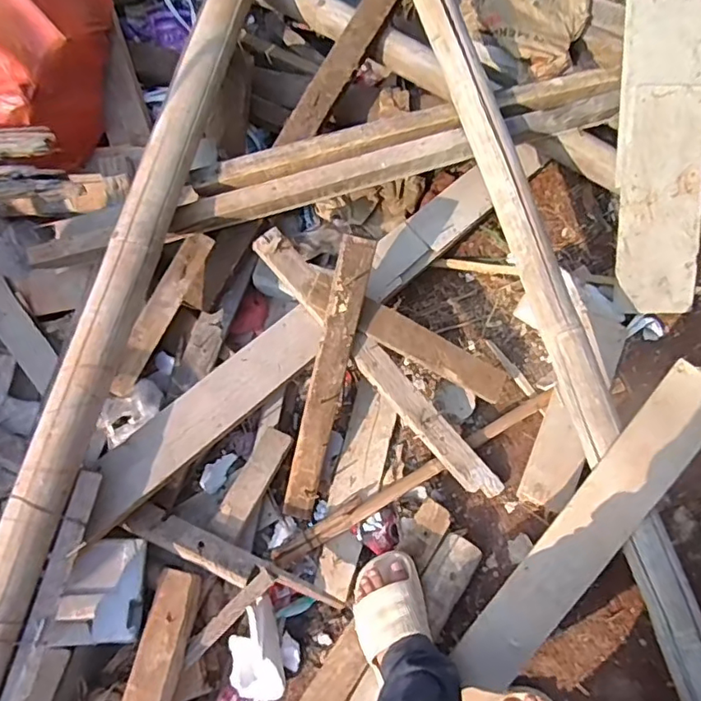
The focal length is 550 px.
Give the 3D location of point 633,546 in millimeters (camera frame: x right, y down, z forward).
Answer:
(460, 318, 898)

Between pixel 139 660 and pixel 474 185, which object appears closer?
pixel 139 660

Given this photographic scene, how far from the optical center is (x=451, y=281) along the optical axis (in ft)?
4.28

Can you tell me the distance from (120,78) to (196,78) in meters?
0.30

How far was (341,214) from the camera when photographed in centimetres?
127.6

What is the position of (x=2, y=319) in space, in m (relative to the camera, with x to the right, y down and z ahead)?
(-0.737, -0.065, 1.171)

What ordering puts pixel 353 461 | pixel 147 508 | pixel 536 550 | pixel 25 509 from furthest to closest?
pixel 353 461, pixel 147 508, pixel 536 550, pixel 25 509

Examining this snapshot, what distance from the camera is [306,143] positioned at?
1095mm

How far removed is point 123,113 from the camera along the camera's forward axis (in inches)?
48.55

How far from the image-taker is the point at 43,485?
33.14 inches

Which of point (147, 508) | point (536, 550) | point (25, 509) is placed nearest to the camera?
point (25, 509)

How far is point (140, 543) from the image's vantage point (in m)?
1.06

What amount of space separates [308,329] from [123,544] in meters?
0.53

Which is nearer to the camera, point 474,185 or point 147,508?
point 147,508

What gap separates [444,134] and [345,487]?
0.75m

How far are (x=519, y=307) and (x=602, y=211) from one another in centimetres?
31.5

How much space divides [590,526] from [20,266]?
4.085 ft

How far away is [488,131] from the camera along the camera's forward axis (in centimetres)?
102.4

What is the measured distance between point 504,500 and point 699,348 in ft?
1.74

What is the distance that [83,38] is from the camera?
1127mm

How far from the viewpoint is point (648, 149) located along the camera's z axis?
112.9 cm

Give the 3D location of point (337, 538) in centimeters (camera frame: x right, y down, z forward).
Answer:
(-2.6, 38.9, 114.5)

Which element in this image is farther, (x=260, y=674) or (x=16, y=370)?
(x=16, y=370)
